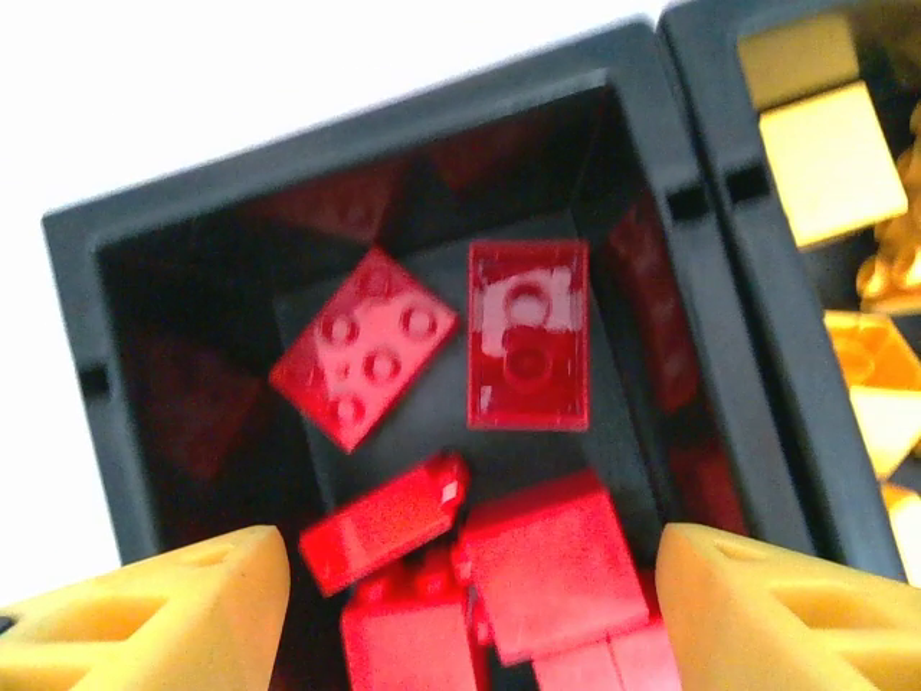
Input: Grasp planning: width of the red lego at (528, 287)? Measure in cm.
Output: Just about 3.2 centimetres.
Input: what depth is the red lego at (528, 287) at
Measure in cm.
Output: Roughly 15.2 centimetres.
Input: Sanity check: how long is the red lego at (528, 287) really? Measure in cm.
Output: It's about 4.9 centimetres long.
